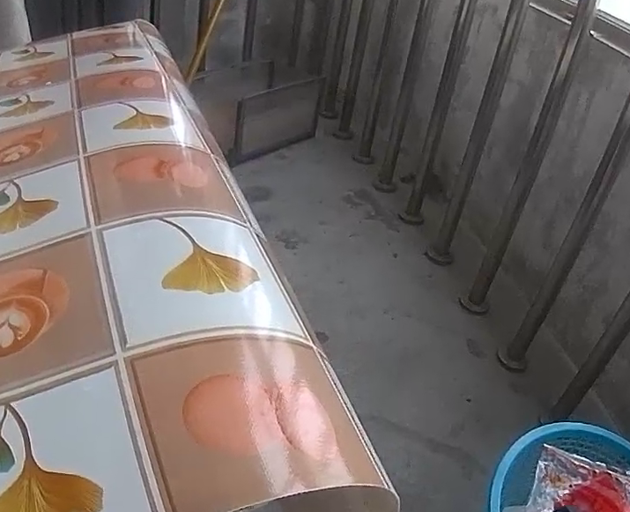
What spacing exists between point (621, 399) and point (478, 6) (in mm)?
792

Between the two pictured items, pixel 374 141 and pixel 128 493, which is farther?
pixel 374 141

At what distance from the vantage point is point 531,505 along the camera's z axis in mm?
465

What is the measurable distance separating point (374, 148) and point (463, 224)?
0.407 metres

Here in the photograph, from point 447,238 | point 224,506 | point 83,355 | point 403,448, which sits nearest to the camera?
point 224,506

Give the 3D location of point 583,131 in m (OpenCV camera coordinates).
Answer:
(0.466, -0.239, 0.863)

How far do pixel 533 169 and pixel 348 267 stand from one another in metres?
0.408

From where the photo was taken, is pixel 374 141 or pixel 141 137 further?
pixel 374 141

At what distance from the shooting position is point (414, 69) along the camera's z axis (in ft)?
3.846

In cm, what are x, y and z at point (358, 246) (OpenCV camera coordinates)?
(8.9, -2.1, 112.4)

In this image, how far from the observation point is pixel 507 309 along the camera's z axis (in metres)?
1.016

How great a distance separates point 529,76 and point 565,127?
0.119 metres

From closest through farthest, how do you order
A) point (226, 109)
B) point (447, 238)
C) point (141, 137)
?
point (141, 137), point (447, 238), point (226, 109)

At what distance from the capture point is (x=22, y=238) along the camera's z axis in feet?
0.901

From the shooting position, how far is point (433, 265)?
1.107 m

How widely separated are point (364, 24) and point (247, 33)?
0.442 meters

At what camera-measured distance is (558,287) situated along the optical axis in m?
0.798

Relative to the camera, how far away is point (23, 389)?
194 millimetres

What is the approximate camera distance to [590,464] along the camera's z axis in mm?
501

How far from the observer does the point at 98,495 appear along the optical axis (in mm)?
160

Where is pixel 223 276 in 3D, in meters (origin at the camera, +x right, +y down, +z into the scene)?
(-0.044, 0.009, 0.259)

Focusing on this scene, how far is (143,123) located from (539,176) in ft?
2.677

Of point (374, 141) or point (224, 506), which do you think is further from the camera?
point (374, 141)
